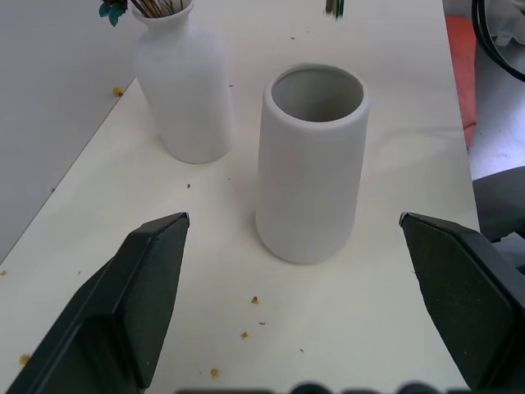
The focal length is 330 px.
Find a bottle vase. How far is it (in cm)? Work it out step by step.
Location: (184, 91)
Edges: (140, 84), (228, 76)
Apparent span = sqrt((228 - 140)**2 + (84 - 76)**2) = 88 px
Real span ~ 7.4 cm
Depth = focal length * real span / apparent span = 330 * 7.4 / 88 = 27.8 cm
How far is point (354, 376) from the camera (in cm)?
21.5
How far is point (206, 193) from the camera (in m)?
0.305
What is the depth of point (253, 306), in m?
0.245
